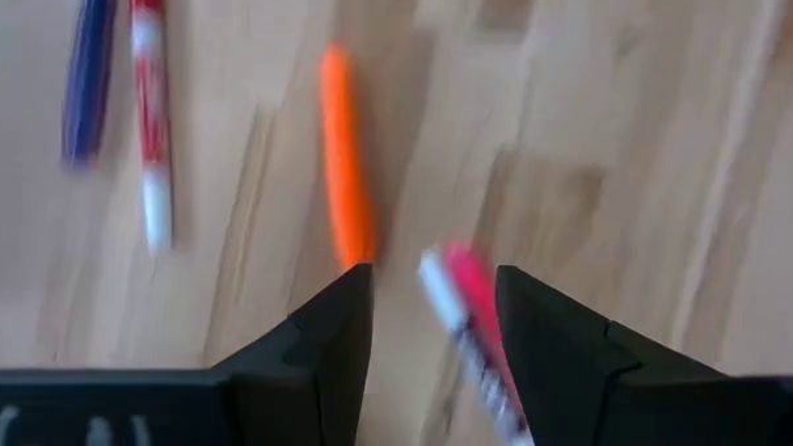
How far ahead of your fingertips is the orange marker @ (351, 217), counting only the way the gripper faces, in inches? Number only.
2.4
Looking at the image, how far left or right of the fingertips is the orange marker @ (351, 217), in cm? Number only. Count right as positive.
-3.1
